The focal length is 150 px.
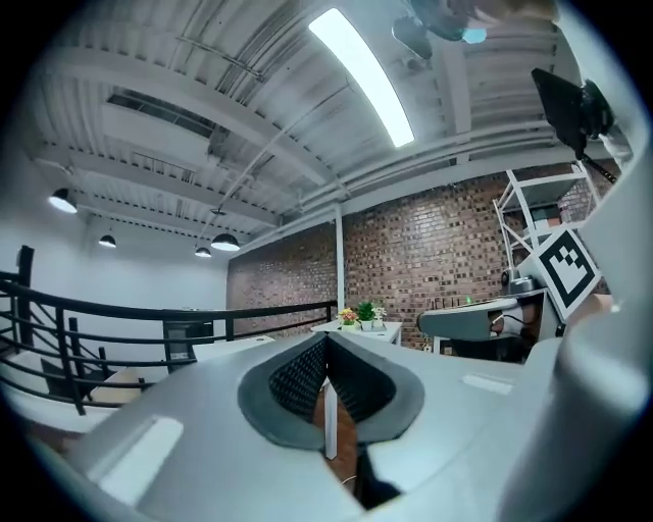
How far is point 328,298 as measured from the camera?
8.320 ft

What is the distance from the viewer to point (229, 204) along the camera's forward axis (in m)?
2.716

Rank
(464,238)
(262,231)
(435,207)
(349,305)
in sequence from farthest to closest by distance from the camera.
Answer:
(262,231) → (349,305) → (435,207) → (464,238)

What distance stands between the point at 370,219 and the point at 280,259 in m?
2.286

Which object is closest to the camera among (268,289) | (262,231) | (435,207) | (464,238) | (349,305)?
(464,238)

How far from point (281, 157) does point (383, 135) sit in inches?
51.56

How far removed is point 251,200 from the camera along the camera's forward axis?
2983 mm

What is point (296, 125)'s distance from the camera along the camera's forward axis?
4.841 feet

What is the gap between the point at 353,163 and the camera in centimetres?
211.6

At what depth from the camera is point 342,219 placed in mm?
2588

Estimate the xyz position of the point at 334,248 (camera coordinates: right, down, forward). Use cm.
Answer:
(12.1, -18.3, 261.3)

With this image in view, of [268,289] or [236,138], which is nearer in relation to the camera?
[236,138]

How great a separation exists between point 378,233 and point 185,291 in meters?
6.098

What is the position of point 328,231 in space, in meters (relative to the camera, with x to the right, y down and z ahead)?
(0.018, -0.488, 2.748)

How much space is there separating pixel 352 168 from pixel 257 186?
169.3 cm

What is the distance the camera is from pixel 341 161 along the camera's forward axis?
207.5cm

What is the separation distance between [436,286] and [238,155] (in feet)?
10.301

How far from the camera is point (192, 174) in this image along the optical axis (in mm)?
1934

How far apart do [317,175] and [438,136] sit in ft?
5.697

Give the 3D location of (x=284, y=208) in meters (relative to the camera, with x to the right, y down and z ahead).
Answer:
(-0.995, -1.175, 3.418)

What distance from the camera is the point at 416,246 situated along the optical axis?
1.792m

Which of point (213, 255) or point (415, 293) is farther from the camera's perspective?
point (213, 255)

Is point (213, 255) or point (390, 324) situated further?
point (213, 255)
